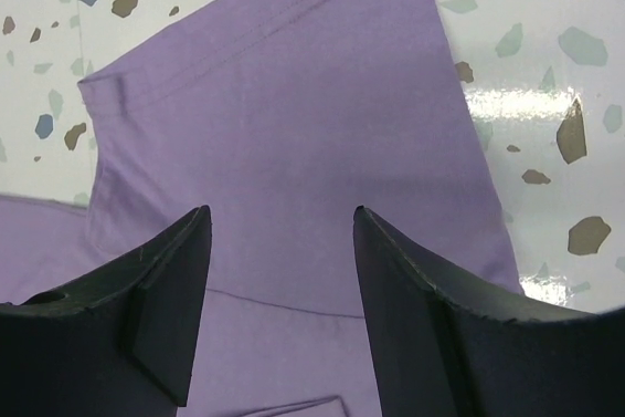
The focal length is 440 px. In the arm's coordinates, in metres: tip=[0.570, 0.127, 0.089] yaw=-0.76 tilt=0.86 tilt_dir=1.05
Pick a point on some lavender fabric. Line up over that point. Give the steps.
Lavender fabric: pixel (299, 103)
Where the gripper would land: (320, 195)
Error right in the picture: about -0.009 m
Error up in the picture: about 0.045 m
Picture right, in the arm's axes = (cos(yaw), sin(yaw)) = (cos(-0.76), sin(-0.76)) = (0.725, -0.689)
Picture up, in the arm's axes = (-sin(yaw), cos(yaw)) = (0.689, 0.725)
Move = error right * picture right + error up * picture up = -0.009 * (0.725, -0.689) + 0.045 * (0.689, 0.725) = (0.024, 0.039) m
Target = tip + move = (0.570, 0.127) + (0.024, 0.039) = (0.594, 0.166) m
Distance to move = sqrt(0.024^2 + 0.039^2) = 0.046 m
Lined up before moving (within 0.02 m)? 0.046 >= 0.02, so no
